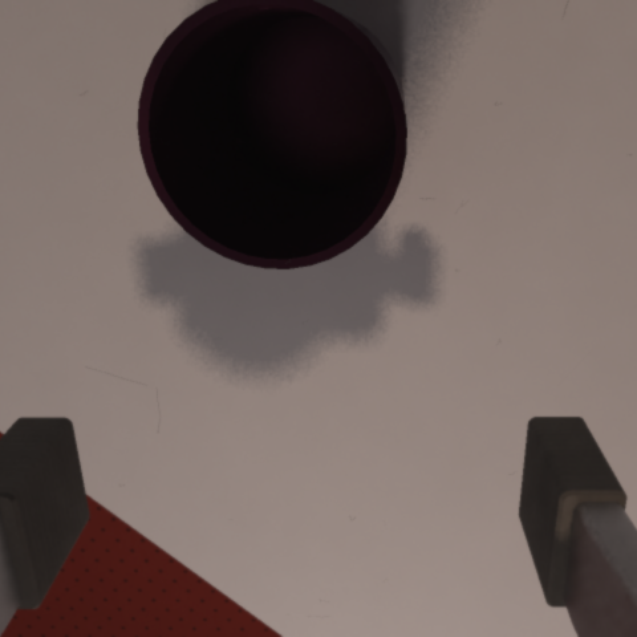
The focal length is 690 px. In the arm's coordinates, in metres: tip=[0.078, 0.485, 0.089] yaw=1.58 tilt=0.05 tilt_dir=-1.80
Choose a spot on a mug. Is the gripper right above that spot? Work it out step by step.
Mug: pixel (274, 130)
Spot straight below the gripper: (359, 217)
Offset right in the image ≈ -0.034 m
Offset up in the image ≈ 0.036 m
Image right, in the arm's axes = (cos(yaw), sin(yaw)) = (cos(1.58), sin(1.58)) = (-0.009, 1.000)
Image up, in the arm's axes = (-sin(yaw), cos(yaw)) = (-1.000, -0.009)
Move = offset right * image right + offset up * image up = -0.034 * (-0.009, 1.000) + 0.036 * (-1.000, -0.009) = (-0.036, -0.034) m
Target = tip + move = (0.078, 0.485) + (-0.036, -0.034) = (0.042, 0.451) m
Length of the move = sqrt((-0.036)^2 + (-0.034)^2) = 0.050 m
Lined up (within 0.02 m)? 0.050 >= 0.02, so no
